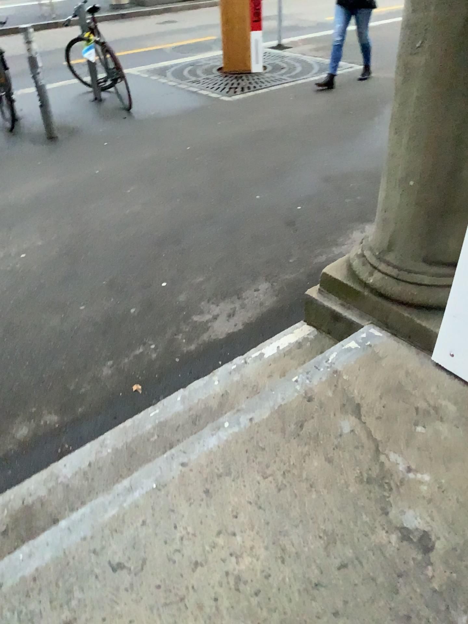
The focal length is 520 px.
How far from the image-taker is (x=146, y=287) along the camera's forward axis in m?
2.72

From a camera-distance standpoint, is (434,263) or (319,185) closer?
(434,263)

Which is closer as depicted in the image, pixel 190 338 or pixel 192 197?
pixel 190 338

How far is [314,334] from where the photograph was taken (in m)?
2.23

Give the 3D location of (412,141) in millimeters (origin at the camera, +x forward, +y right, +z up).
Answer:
(1632, 567, 519)

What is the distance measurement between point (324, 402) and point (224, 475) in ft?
1.40

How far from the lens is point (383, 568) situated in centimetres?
125

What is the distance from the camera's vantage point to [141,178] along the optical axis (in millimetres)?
4043

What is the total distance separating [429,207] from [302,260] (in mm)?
1203

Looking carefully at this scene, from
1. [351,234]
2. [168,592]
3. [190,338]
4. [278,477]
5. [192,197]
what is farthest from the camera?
[192,197]

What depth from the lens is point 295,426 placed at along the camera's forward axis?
1.63 meters

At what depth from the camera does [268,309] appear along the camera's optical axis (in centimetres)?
250

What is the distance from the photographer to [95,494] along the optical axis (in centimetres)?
164

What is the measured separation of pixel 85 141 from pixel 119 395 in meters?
3.59

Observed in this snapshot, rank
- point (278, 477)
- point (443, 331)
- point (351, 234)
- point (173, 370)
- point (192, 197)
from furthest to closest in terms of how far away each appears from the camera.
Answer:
1. point (192, 197)
2. point (351, 234)
3. point (173, 370)
4. point (443, 331)
5. point (278, 477)

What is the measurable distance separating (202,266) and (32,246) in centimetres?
112

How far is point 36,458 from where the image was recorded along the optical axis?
181cm

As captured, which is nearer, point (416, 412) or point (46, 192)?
point (416, 412)

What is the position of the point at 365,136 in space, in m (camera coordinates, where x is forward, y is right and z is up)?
(4.55, 1.17, 1.49)

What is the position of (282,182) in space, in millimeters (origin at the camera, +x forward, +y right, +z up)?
(3807, 368, 905)

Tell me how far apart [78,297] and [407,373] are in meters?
1.69

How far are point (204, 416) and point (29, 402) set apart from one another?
2.41 ft

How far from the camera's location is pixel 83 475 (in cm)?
172
